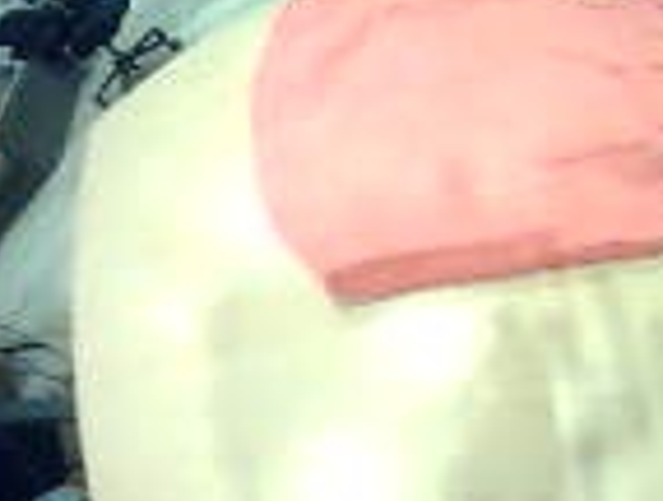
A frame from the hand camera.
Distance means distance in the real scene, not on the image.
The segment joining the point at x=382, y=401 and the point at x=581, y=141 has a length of 0.244 meters.
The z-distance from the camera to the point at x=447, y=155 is 0.267 meters.
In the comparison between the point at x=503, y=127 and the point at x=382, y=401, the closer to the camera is the point at x=382, y=401.
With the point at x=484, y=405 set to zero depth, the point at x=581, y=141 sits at 0.050 meters.
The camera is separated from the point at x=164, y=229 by 0.348 meters.
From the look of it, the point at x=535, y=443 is 0.167 meters from the camera.
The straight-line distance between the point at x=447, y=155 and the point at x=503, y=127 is 0.051 meters.
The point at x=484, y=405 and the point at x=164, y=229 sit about 0.329 meters from each other.
